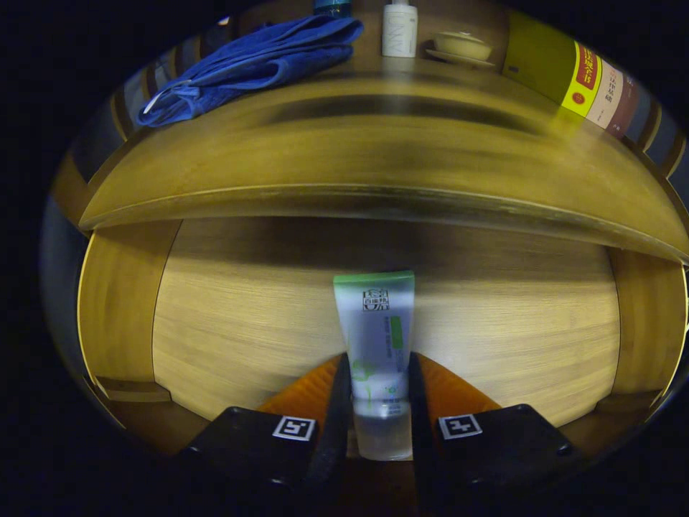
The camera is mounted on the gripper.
The open drawer at 238,316 has a depth from the camera of 18.7 cm.
The spot at 191,276 has a depth from the camera of 21.1 cm.
The spot at 253,360 has a depth from the camera of 17.2 cm.
The spot at 329,302 has a depth from the camera of 17.5 cm.
The spot at 262,315 has a depth from the camera of 18.3 cm.
The spot at 487,376 has a depth from the camera of 13.4 cm.
